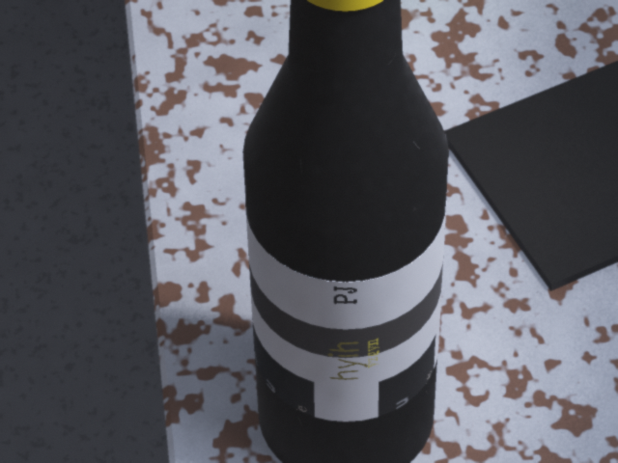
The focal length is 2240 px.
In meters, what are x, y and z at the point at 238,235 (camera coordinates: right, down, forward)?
(-0.025, 0.002, 0.806)

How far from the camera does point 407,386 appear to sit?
70.7 cm

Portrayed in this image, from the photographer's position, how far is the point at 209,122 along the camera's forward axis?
839 millimetres

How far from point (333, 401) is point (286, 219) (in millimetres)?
88

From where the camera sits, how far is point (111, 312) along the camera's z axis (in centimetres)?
188.3

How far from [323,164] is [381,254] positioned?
0.037m

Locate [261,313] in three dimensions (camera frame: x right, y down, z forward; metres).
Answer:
(-0.015, 0.025, 0.690)

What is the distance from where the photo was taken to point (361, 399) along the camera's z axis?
0.701 meters

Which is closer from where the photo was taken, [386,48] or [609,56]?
[386,48]

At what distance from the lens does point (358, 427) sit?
2.342ft

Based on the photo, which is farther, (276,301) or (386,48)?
(276,301)

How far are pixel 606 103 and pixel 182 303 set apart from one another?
17.8cm

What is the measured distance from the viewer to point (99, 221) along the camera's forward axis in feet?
6.372

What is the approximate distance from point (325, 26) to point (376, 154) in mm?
48

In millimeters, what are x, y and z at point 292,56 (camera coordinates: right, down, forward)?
(-5, -48, 609)

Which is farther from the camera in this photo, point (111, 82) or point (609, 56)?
point (111, 82)

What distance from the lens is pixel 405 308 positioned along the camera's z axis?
2.200ft

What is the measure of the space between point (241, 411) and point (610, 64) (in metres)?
0.205

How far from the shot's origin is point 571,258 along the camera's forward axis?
0.792 metres

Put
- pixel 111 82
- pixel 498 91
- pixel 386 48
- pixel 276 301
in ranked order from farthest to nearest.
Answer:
pixel 111 82 > pixel 498 91 > pixel 276 301 > pixel 386 48

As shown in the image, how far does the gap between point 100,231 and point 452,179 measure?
3.739 ft

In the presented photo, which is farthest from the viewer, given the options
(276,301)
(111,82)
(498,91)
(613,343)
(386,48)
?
(111,82)

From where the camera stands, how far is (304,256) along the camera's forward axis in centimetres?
64.5
